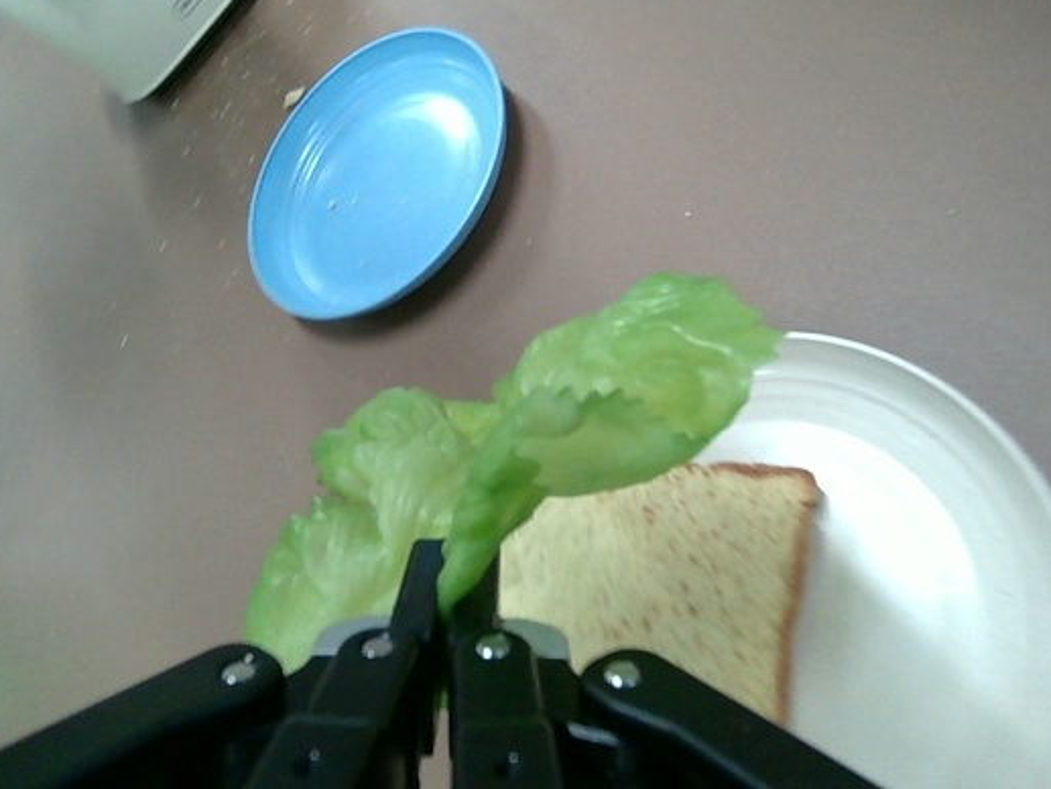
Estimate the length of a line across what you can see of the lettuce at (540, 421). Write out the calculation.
Real span ≈ 13.6 cm
Endpoints: (251, 603), (737, 299)
Span in the image = √((737 − 251)² + (603 − 299)²) = 573 px
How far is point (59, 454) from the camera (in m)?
0.589
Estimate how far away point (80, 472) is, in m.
0.567
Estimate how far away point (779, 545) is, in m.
0.283
